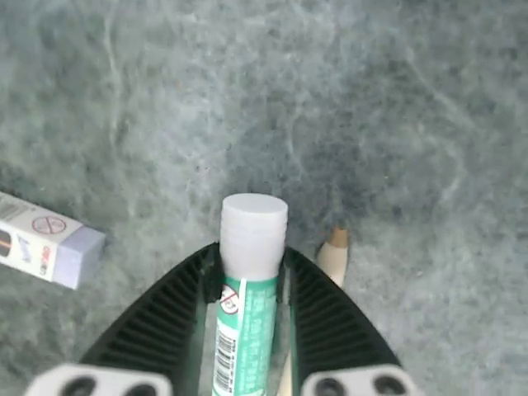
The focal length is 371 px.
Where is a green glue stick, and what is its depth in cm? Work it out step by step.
Position in the image: (254, 223)
Opposite edges: (222, 293), (276, 297)
Size in pixels = √((276 - 222)² + (297 - 293)²) = 54 px
Physical size ≈ 1.7 cm
Distance from the camera = focal length × physical size / size in pixels = 371 × 1.7 / 54 = 11.7 cm
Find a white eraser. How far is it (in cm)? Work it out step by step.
Position in the image: (45, 246)
Opposite edges: (30, 274), (54, 212)
Size in pixels = √((54 - 30)² + (274 - 212)²) = 66 px
Physical size ≈ 2.2 cm
Distance from the camera = focal length × physical size / size in pixels = 371 × 2.2 / 66 = 12.4 cm
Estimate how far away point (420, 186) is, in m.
0.120
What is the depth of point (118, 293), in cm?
14.2
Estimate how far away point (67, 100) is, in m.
0.120
